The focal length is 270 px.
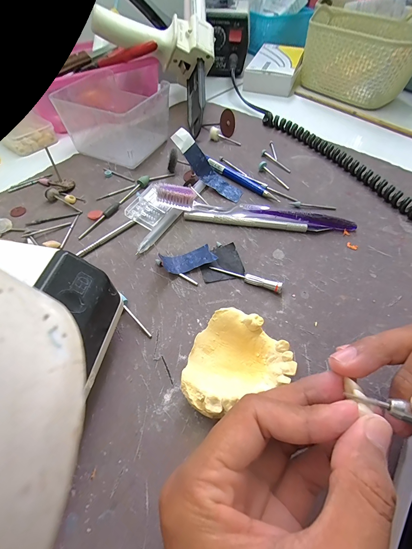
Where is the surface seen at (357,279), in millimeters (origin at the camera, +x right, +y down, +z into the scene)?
(125, 4, 220)

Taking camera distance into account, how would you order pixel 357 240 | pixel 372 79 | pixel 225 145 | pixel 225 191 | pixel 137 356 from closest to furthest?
pixel 137 356
pixel 357 240
pixel 225 191
pixel 225 145
pixel 372 79

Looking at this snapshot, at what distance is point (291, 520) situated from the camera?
0.114 meters

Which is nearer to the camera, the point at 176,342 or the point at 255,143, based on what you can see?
the point at 176,342

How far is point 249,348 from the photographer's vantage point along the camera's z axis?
6.86 inches

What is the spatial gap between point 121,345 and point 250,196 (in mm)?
194

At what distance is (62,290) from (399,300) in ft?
0.778

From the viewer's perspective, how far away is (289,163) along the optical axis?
317 mm

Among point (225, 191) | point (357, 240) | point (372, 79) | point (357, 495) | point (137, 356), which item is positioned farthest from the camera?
point (372, 79)

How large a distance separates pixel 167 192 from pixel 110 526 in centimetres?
22.5

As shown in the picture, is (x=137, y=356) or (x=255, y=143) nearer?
(x=137, y=356)

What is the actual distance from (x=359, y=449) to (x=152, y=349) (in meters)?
0.126

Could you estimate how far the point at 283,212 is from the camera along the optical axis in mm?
249

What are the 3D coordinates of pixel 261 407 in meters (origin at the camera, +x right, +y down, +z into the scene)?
(0.023, 0.055, 0.109)

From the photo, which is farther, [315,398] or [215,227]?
[215,227]

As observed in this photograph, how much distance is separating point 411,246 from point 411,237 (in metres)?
0.012

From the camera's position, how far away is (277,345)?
164 mm

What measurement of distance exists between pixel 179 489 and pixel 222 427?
26mm

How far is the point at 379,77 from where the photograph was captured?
14.52 inches

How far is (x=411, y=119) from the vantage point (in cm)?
42.4

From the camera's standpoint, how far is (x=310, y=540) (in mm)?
82

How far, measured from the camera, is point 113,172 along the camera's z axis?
29.8 cm

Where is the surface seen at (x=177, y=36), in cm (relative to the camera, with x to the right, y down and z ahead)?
(-3.6, -29.9, 33.4)
